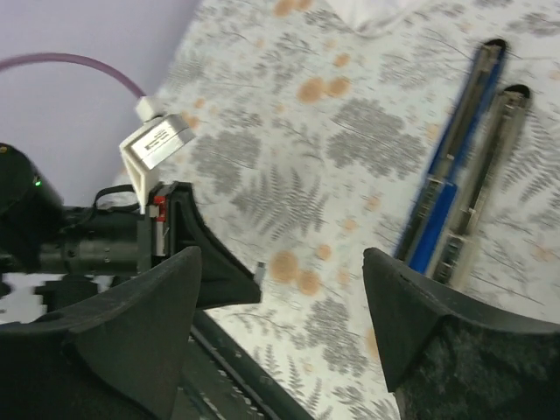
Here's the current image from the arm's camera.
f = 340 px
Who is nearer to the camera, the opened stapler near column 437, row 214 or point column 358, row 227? The opened stapler near column 437, row 214 is closest.
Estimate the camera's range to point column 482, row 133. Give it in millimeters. Point column 482, row 133 sits about 322 mm away.
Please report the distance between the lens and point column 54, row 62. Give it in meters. Roughly 0.605 m from the viewpoint.
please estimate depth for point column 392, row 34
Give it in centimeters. It's roughly 41.1 cm from the lens.
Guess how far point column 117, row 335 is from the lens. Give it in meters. Roughly 0.076 m from the viewpoint.
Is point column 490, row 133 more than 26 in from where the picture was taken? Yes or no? no
